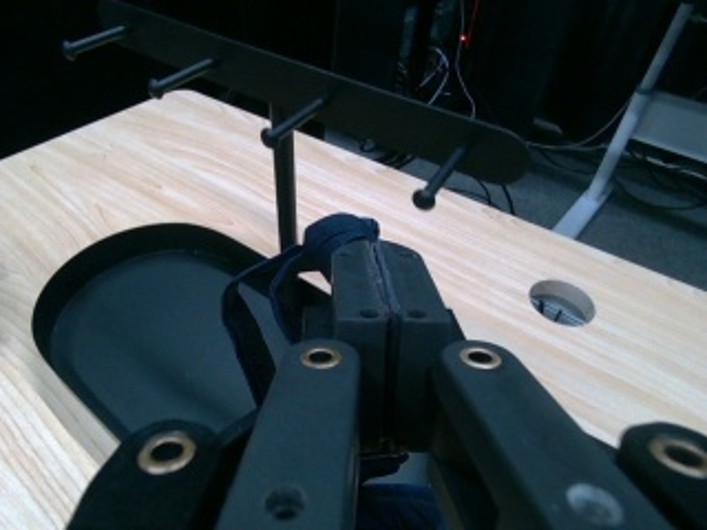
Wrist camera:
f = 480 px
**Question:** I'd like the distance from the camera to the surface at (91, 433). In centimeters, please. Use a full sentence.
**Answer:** The camera's distance to the surface at (91, 433) comes out to 28.3 cm.

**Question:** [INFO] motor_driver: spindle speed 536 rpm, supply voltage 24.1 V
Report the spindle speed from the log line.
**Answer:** The spindle speed is 536 rpm.

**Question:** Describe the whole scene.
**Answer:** A black gripper with metal-ringed joints holds a piece of dark blue fabric above a light wood-grain table. The table has a dark rounded tray set into it, a round hole, and a black rack with four pegs on a post. Cables and a pale metal frame are visible on the dim floor behind.

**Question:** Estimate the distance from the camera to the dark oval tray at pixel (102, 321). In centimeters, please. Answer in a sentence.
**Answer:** The distance between the lens and the dark oval tray at pixel (102, 321) is 34.3 cm.

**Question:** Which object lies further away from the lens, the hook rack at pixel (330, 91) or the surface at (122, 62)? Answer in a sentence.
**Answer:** Comparing how far the hook rack at pixel (330, 91) and the surface at (122, 62) are from the camera, the farther is the surface at (122, 62).

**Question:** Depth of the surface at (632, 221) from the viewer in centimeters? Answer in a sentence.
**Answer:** From the viewpoint of this photo, the surface at (632, 221) is 158.3 cm away.

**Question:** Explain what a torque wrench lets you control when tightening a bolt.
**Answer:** A torque wrench lets you control how much turning force is applied to the bolt.

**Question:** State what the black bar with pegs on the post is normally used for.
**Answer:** hanging things up

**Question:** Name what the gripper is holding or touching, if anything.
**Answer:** dark blue strap-like fabric

